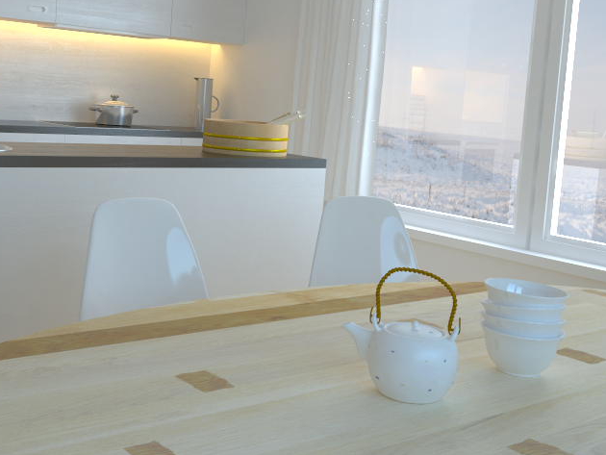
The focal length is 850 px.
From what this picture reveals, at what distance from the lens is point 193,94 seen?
6.04 metres

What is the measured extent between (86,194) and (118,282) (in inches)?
31.4

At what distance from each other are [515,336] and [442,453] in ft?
1.32

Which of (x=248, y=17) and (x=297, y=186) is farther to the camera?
(x=248, y=17)

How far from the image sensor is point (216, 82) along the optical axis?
604cm

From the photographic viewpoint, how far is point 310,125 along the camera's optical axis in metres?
5.20

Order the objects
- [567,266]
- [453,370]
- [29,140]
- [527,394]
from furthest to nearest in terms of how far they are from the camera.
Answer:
1. [29,140]
2. [567,266]
3. [527,394]
4. [453,370]

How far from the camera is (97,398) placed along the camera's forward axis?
1.30 meters

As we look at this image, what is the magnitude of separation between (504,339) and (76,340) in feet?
2.57

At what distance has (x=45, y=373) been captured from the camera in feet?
4.57

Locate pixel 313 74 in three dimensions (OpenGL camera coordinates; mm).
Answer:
(62, 933, -5158)

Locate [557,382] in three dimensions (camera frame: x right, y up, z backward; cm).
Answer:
(46, -28, -159)

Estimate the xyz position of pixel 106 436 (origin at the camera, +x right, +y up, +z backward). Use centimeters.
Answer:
(-27, -28, -117)

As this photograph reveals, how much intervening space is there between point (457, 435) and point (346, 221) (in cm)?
153

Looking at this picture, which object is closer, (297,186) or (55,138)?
(297,186)

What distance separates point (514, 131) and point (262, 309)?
2742 mm

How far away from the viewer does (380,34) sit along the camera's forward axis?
480 centimetres

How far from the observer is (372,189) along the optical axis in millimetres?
5076

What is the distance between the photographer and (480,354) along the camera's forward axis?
173 cm

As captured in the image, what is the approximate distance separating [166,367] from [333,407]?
31 cm

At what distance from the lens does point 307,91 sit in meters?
5.18

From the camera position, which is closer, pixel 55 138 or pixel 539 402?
pixel 539 402

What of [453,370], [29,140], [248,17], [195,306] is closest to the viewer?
[453,370]
